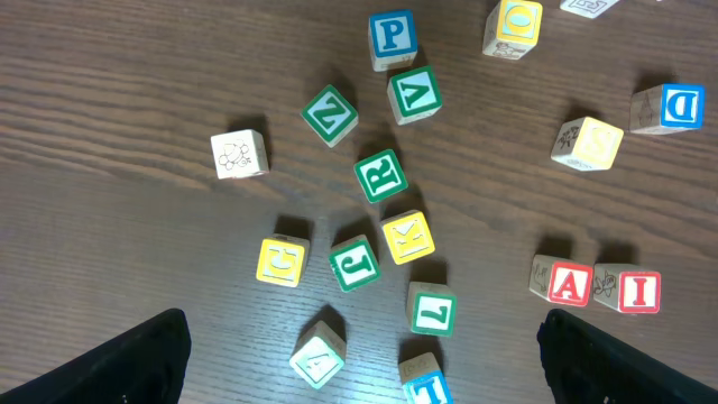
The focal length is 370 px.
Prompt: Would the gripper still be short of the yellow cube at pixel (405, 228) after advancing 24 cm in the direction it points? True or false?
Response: false

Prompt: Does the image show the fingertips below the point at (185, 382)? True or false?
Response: false

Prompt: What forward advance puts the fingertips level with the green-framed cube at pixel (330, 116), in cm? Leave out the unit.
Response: 18.2

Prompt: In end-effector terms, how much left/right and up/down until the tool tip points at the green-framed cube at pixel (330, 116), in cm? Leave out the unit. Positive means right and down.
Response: -2.1, -1.5

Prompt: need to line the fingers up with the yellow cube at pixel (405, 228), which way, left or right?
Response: right

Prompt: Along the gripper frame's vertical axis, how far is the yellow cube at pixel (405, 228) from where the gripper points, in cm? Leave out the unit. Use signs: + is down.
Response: 5.7

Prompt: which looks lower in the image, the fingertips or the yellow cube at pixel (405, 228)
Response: the fingertips

